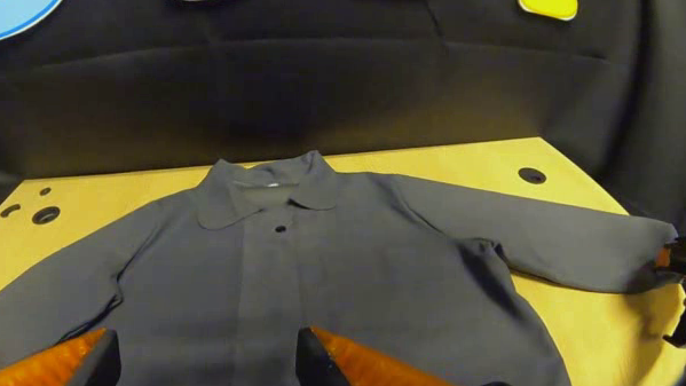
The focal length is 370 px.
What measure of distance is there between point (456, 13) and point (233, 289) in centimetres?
49.8

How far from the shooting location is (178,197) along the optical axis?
1.657 feet

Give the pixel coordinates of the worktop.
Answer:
(602, 337)

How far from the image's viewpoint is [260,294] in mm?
352

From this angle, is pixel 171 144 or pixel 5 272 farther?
pixel 171 144

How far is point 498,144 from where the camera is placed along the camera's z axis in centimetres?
70.2

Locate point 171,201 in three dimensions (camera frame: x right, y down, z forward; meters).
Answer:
(-0.250, 0.015, 0.496)

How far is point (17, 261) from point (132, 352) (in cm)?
27.0

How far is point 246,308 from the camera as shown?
0.337 m

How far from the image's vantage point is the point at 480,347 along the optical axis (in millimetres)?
278

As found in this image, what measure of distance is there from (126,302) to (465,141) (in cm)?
61.5

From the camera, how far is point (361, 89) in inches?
20.87

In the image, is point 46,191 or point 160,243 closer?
point 160,243

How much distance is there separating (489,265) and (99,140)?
59.4 centimetres

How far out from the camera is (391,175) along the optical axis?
544 mm

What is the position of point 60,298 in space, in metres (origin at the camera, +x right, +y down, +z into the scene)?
(-0.312, 0.150, 0.316)

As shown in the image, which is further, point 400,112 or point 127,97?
point 400,112

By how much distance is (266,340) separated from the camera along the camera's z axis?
12.34 inches
